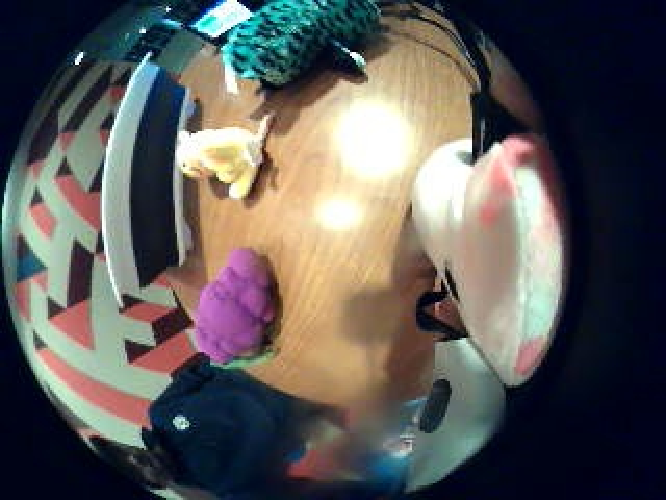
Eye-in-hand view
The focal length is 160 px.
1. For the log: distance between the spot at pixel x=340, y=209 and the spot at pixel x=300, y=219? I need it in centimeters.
3.4 cm
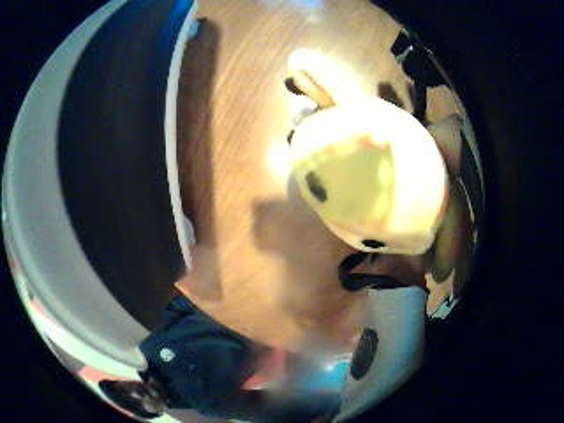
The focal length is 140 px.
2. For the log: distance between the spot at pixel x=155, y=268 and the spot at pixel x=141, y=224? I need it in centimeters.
3.6 cm
